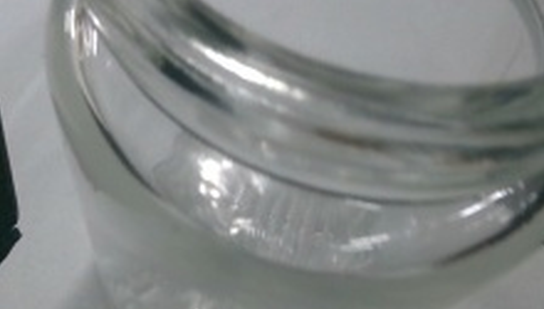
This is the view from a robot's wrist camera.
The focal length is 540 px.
Relative to the camera, the surface at x=490, y=1 sits at a depth of 21 centimeters.
Relative to the camera, the surface at x=443, y=13 sits at a depth of 20 centimeters.
Relative to the camera, the surface at x=68, y=112 sits at a depth of 15 centimeters.
Relative to the camera, the surface at x=114, y=302 sits at a depth of 11 centimeters.
Relative to the camera, the surface at x=21, y=70 sits at a depth of 16 centimeters.
Relative to the camera, the surface at x=518, y=290 sits at a depth of 15 centimeters.
